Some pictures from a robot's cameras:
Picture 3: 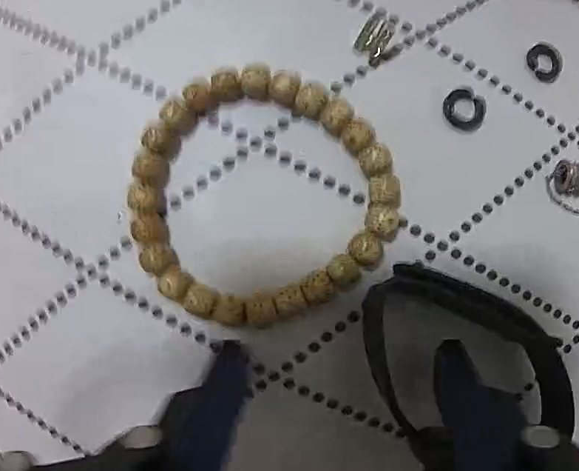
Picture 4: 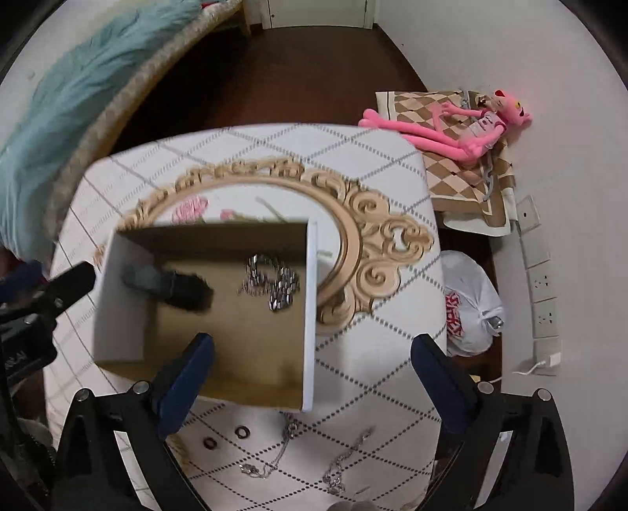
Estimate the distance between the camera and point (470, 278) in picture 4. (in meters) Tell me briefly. Estimated at 0.521 metres.
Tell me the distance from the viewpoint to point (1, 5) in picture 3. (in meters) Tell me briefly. Roughly 0.131 metres.
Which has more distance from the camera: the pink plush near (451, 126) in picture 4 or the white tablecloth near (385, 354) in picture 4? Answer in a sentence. The farther one is the pink plush.
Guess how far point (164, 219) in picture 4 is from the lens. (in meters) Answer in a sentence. Its depth is about 0.239 metres.
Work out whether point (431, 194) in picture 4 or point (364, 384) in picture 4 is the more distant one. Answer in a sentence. I'd go with point (431, 194) in picture 4.
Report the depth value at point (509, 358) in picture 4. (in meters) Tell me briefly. Somewhere near 0.475 metres.
